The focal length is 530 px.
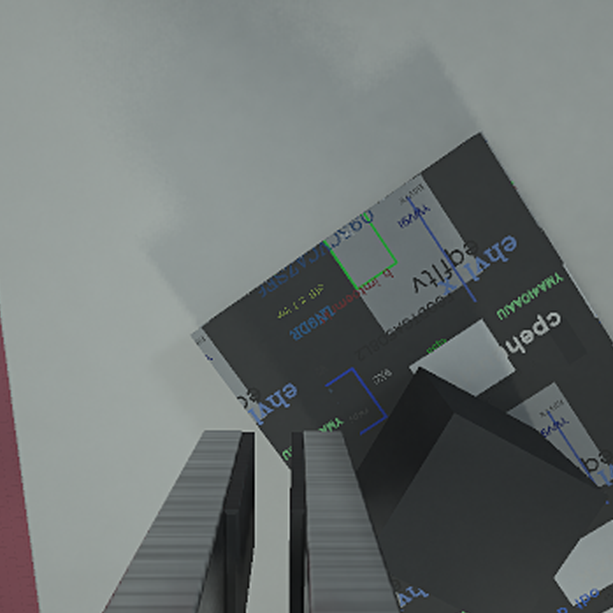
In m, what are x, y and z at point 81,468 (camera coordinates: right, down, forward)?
(-0.098, 0.071, 0.233)

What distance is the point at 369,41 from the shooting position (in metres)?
0.206

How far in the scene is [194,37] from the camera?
8.14 inches

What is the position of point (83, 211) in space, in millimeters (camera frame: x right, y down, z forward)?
(-90, -38, 217)

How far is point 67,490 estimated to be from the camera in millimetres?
235

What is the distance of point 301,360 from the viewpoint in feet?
0.679

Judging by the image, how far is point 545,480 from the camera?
0.156 m

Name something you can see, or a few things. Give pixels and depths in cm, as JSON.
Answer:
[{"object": "cube", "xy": [473, 501], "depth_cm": 15.7}, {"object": "book", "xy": [492, 339], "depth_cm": 20.4}]

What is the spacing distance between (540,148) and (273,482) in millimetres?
177

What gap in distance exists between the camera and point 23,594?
125.1 centimetres

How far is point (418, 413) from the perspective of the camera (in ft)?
0.591

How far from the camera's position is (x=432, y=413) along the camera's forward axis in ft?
0.553
